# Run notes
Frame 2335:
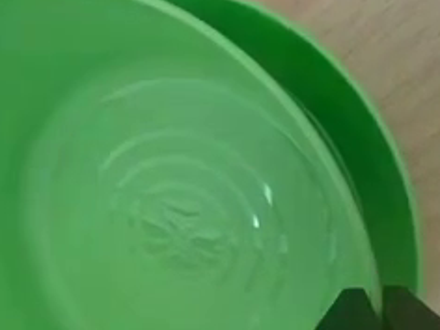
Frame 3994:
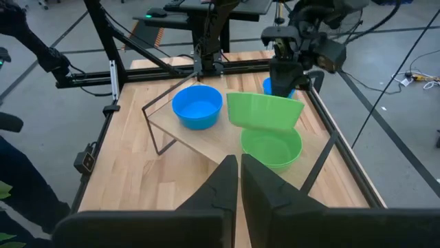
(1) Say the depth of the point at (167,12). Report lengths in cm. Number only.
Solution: 120.2
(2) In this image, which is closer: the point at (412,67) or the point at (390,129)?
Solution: point at (390,129)
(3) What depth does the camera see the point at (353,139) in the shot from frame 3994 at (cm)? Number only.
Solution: 175.7
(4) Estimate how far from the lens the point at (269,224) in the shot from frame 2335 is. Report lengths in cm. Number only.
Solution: 14.5
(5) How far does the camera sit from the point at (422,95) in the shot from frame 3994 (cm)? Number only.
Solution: 209.6
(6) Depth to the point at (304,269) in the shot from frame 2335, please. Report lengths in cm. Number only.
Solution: 14.2
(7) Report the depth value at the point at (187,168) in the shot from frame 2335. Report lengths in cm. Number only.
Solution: 15.2
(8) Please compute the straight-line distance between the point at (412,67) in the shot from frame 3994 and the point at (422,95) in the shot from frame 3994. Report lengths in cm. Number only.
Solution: 49.6
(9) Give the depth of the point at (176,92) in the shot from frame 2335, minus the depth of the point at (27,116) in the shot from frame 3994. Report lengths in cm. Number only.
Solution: -192.8
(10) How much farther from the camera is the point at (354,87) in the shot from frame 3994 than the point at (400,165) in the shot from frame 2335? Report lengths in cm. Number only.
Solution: 208.8
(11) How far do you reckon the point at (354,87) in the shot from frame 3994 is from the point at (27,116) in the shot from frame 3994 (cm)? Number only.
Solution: 318.7
